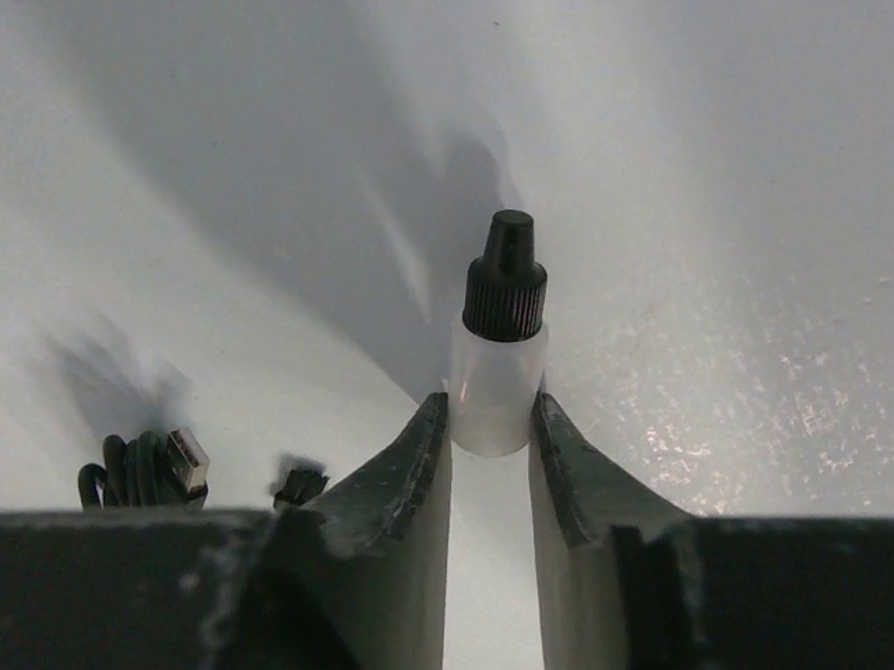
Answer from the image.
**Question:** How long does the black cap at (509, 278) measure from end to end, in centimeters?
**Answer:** Roughly 2.6 cm

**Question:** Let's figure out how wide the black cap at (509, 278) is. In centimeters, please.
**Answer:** Roughly 1.5 cm

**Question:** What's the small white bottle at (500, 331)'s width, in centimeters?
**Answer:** Roughly 2.0 cm

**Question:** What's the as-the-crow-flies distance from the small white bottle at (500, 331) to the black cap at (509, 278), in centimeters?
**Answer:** Roughly 1.2 cm

